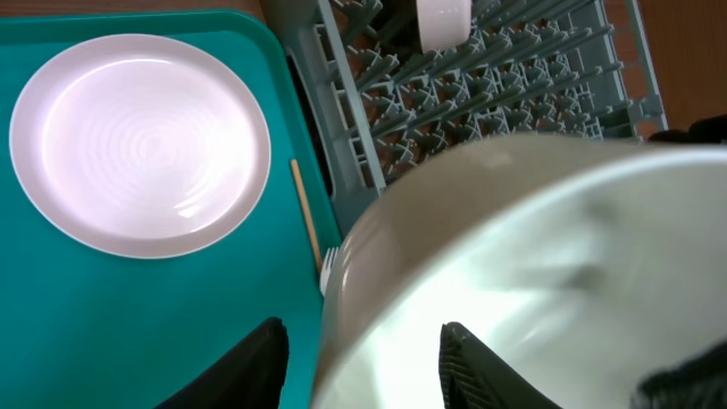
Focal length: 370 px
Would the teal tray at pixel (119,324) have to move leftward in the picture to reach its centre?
no
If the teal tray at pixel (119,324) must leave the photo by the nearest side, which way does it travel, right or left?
left
